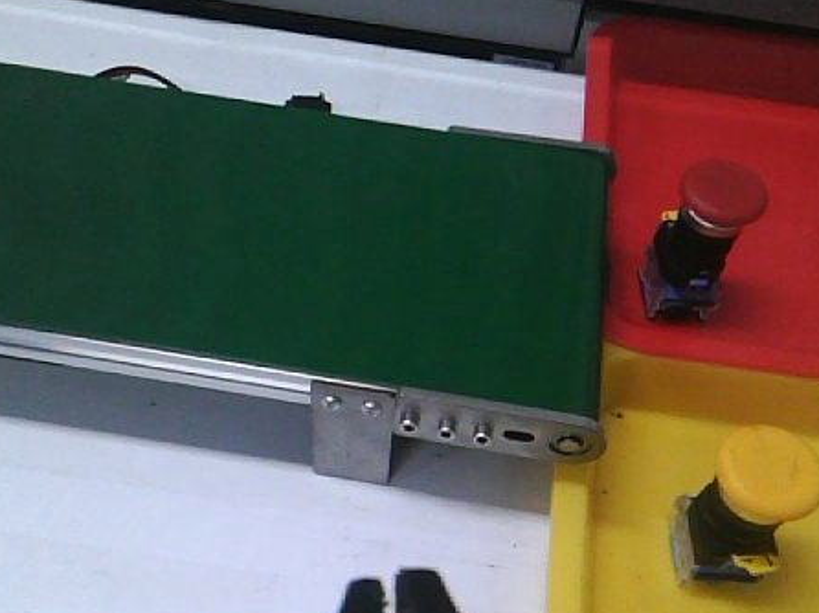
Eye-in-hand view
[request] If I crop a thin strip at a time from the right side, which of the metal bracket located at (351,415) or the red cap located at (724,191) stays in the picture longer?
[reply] the metal bracket
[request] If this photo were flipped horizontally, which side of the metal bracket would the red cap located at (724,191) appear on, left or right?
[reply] left
